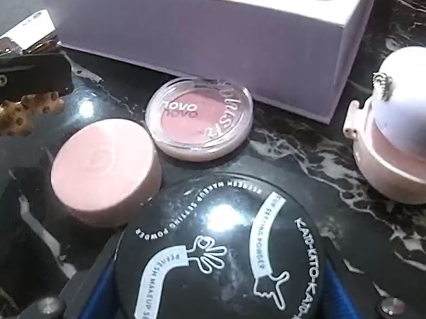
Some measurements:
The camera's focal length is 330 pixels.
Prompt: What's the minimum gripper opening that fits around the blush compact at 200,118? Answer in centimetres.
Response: 5.7 centimetres

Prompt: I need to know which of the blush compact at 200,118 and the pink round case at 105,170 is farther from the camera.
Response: the blush compact

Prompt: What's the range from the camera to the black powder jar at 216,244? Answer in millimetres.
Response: 99 millimetres

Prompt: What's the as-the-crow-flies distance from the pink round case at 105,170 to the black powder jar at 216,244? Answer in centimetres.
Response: 6.3 centimetres

